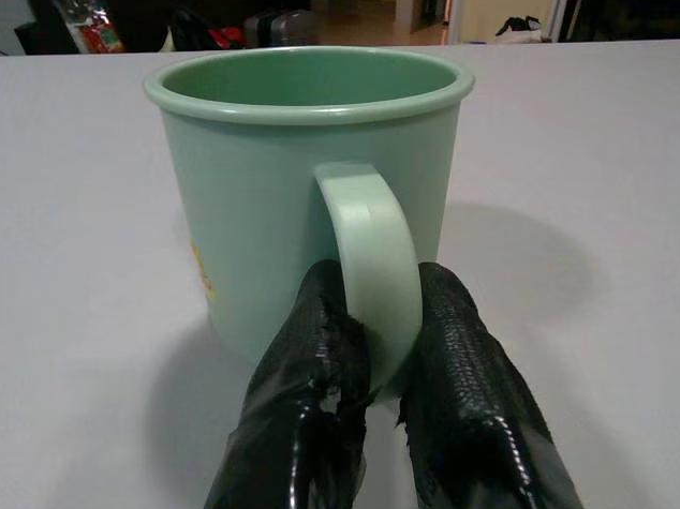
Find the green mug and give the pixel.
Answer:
<308, 179>
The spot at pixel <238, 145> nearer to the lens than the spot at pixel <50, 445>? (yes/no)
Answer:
Yes.
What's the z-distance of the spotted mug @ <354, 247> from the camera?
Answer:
I can't spot any spotted mug.
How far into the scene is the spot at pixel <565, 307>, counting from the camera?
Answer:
16.2 centimetres.
